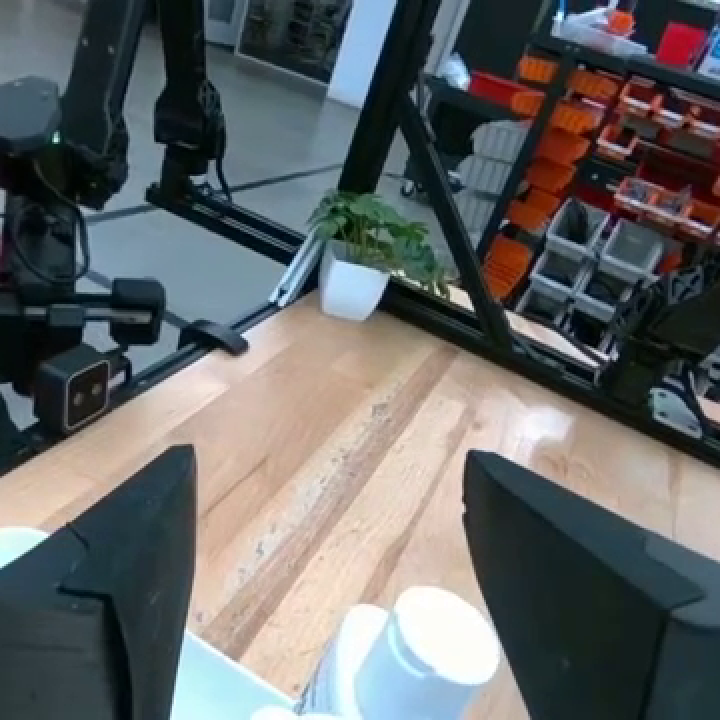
- Lateral shift needed to align the end effector with the white cap at (435, 659)?
[A] right 1.0 inches
[B] left 1.0 inches
- A
- How far in the gripper's pointing direction does the white cap at (435, 659) lie beyond the fingertips? Report lengths in inches.
- 0.7 inches
